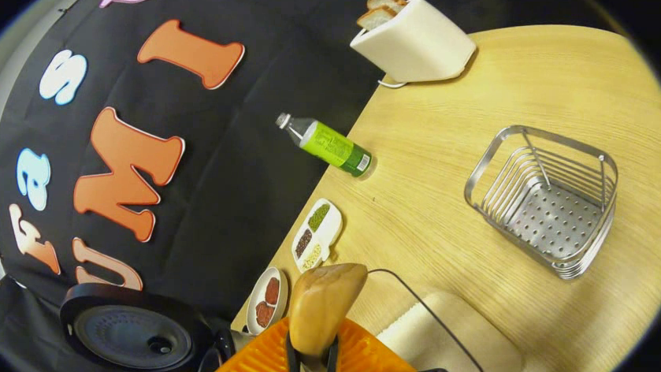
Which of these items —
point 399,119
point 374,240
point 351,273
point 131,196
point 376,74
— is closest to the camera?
point 351,273

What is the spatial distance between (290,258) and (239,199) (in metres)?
0.241

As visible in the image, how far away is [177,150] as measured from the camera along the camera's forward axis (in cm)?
59.4

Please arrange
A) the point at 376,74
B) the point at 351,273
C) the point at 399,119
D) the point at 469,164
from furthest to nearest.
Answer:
the point at 376,74, the point at 399,119, the point at 469,164, the point at 351,273

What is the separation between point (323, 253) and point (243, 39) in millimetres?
658

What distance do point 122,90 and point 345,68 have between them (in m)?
0.661

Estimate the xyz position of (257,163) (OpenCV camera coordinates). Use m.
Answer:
(-0.203, -0.073, 0.681)

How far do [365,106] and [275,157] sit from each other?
31.9cm

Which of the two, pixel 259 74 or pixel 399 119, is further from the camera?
pixel 259 74

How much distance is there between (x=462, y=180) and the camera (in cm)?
29.2

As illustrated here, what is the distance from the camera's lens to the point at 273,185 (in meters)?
0.715

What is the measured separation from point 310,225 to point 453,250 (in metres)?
0.394

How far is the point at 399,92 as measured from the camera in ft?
1.820

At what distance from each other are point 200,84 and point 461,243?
0.697 metres

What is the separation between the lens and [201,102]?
0.578m

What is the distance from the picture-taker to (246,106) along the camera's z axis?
2.044 ft

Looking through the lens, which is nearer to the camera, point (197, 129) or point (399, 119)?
point (399, 119)

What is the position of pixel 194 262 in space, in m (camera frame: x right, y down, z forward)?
(-0.445, 0.284, 0.709)

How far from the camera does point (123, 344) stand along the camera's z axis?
0.230 metres

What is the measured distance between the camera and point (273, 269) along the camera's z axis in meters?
0.648

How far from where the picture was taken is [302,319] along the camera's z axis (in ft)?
0.301

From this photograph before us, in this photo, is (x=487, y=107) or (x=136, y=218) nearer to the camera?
(x=487, y=107)

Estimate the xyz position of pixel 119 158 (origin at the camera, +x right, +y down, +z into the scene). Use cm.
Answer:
(-60.0, -10.4, 53.3)
